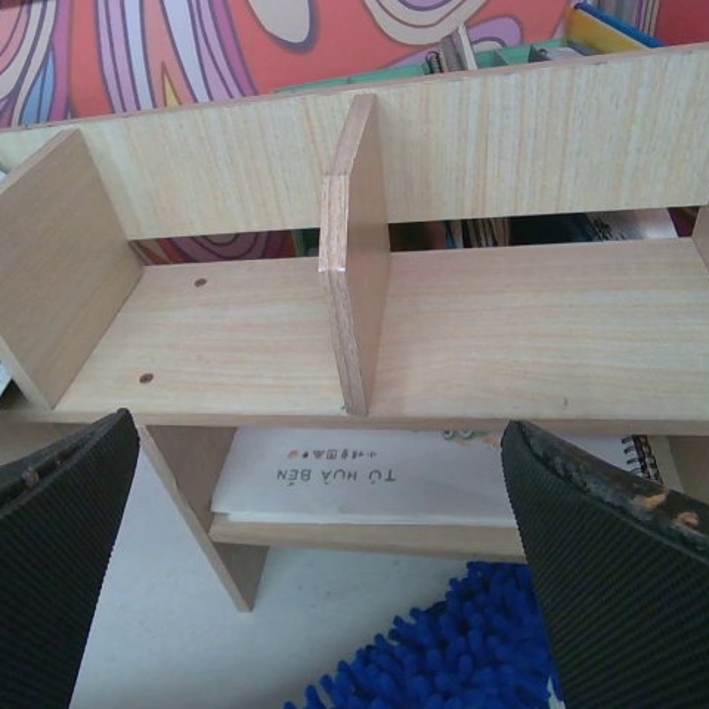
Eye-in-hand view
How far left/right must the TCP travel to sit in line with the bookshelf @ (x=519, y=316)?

Right 4.2 inches

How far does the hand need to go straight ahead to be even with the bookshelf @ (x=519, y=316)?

5.7 inches

